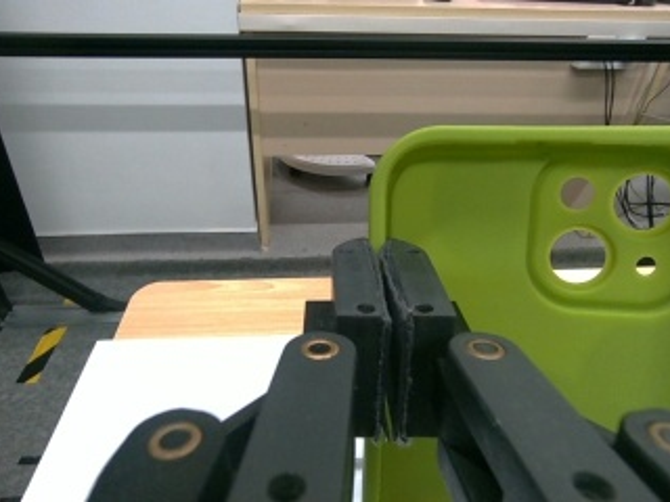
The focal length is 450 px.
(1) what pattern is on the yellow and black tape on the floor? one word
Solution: striped
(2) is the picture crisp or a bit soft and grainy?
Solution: a bit soft and grainy
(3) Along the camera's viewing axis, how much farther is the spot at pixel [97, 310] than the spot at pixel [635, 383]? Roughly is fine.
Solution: Roughly 1.14 m
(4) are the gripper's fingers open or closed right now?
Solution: closed, or very nearly
